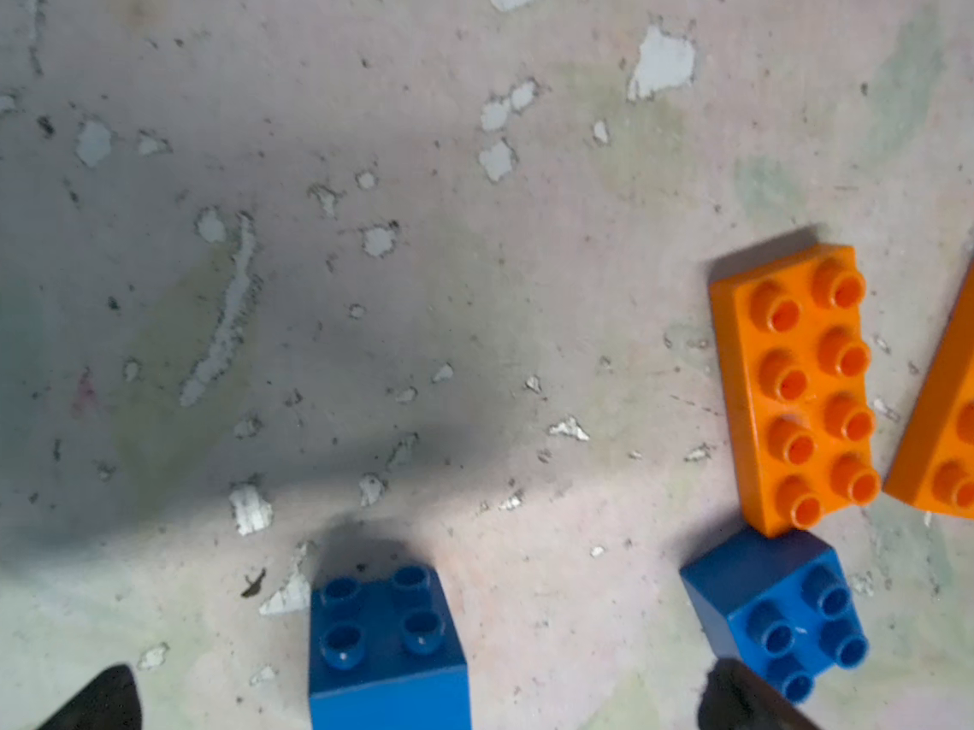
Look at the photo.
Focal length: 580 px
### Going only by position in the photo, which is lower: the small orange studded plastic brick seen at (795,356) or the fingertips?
The fingertips.

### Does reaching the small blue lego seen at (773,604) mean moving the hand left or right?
Right.

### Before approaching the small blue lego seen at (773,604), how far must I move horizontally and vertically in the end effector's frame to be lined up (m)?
Right 0.088 m, down 0.026 m.

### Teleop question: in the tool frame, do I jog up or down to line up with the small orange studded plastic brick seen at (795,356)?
Up.

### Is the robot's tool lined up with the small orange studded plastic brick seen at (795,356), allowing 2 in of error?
No.

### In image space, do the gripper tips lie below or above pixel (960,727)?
Above.

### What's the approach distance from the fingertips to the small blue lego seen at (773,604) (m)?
0.037 m.

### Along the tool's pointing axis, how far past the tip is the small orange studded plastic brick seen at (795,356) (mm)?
60 mm.

